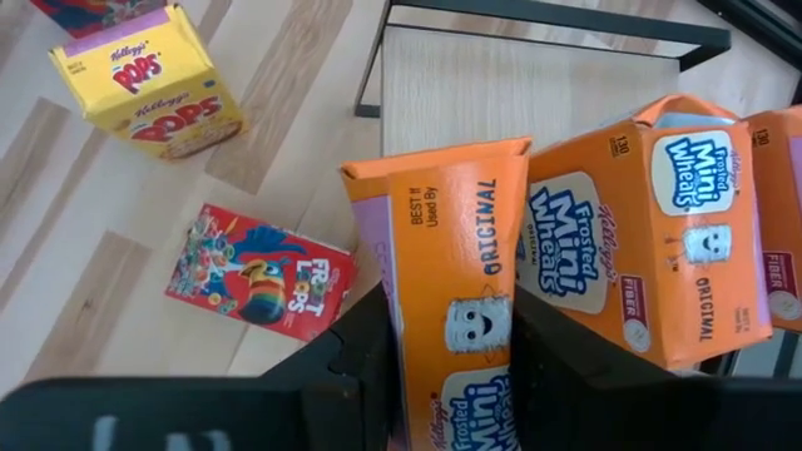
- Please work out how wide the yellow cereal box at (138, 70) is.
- Approximately 7.1 centimeters
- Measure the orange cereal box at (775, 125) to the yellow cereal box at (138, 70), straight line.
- Approximately 28.3 centimeters
